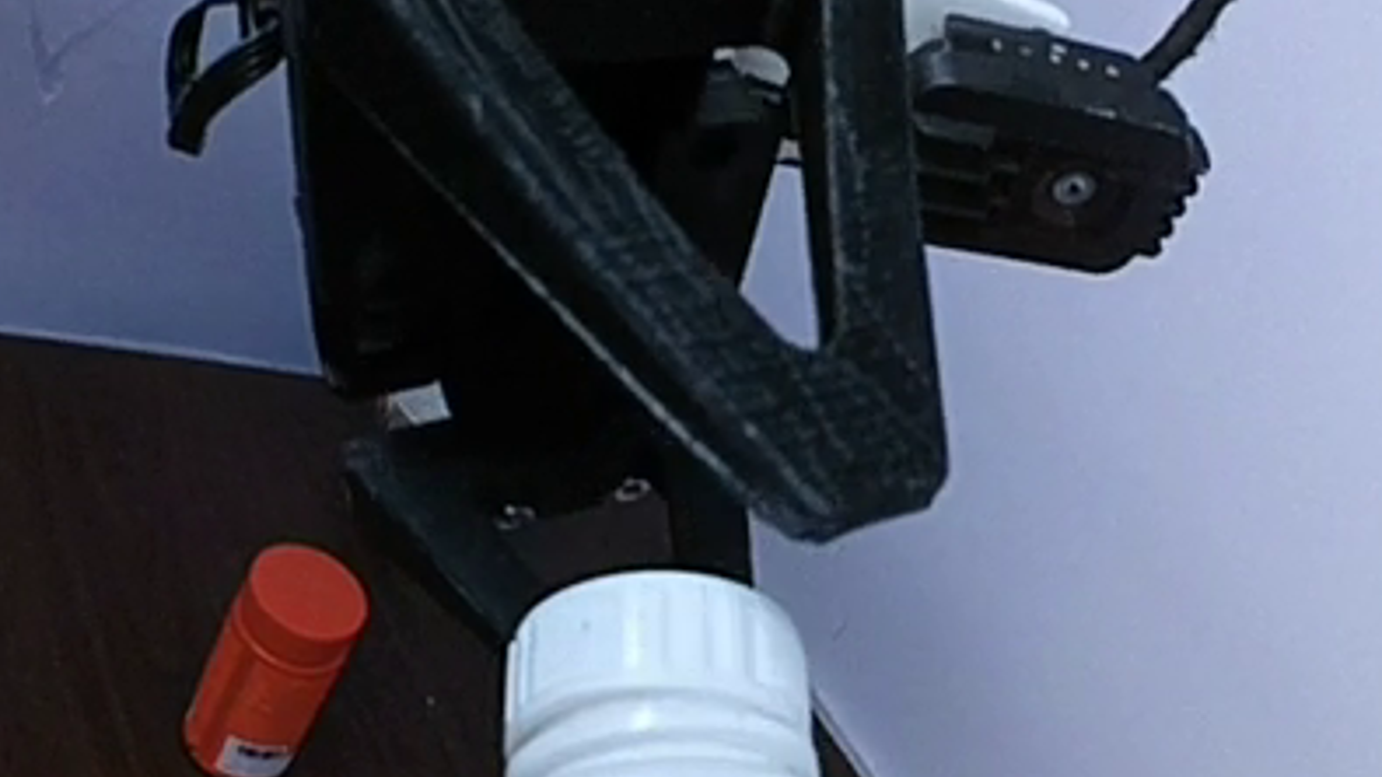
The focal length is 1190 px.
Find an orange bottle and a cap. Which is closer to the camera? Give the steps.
Orange bottle: pixel (295, 617), depth ≈ 45.1 cm
Cap: pixel (631, 635), depth ≈ 10.2 cm
Compare the depths: 10.2 < 45.1
Closer: cap
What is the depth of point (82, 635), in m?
0.507
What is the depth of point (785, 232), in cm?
89.5
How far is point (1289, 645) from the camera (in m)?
0.597
